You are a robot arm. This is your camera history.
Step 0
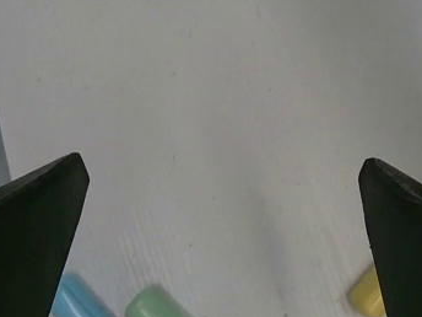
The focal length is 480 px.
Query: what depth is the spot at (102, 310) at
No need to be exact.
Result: 327 mm
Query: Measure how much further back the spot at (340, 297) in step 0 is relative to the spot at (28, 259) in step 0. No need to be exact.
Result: 201 mm
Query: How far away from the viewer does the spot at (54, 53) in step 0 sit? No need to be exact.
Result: 367 mm
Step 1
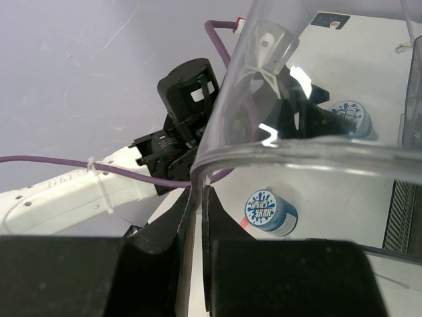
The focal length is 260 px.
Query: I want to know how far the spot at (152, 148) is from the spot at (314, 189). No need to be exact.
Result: 282 mm
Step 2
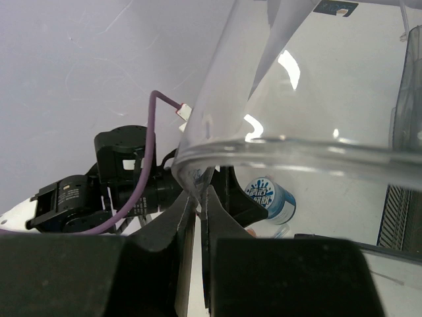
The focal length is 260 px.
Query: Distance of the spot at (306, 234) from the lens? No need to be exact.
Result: 413 mm
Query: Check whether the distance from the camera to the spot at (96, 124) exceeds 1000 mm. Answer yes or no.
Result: no
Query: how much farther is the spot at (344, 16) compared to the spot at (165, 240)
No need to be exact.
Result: 468 mm
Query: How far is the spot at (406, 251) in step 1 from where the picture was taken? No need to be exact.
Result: 329 mm
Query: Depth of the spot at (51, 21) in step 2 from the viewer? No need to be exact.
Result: 457 mm
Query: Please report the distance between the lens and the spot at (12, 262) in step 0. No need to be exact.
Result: 109 mm
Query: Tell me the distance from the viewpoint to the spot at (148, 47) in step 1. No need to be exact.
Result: 552 mm
